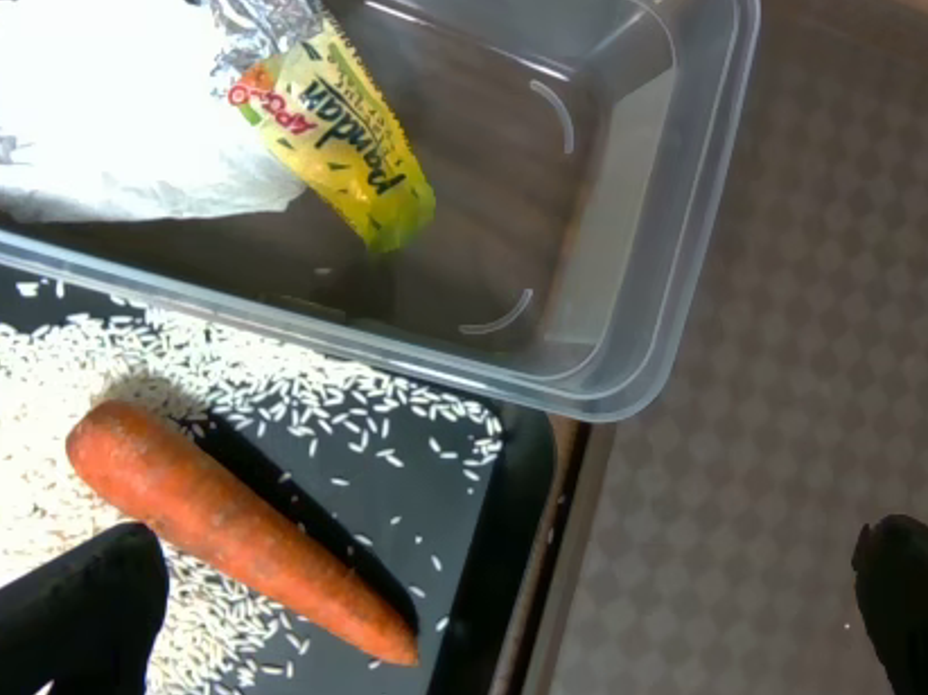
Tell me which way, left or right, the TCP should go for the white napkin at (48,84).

Left, no doubt.

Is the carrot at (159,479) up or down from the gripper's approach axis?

In the gripper's frame, pointing straight at the carrot at (159,479) requires the gripper to move down.

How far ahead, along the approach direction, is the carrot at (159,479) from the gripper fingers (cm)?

10.3 centimetres or so.

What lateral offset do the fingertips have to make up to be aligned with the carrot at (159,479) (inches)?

About 4.2 inches to the left.

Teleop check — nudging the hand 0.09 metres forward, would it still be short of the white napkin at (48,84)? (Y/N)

Y

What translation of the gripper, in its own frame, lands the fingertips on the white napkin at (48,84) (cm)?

It's 14.8 centimetres to the left, 3.2 centimetres up and 16.8 centimetres forward.

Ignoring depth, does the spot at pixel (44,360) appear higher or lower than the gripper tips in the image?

In the image, the spot at pixel (44,360) appears higher than the gripper tips.

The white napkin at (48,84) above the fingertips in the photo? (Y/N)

Y.

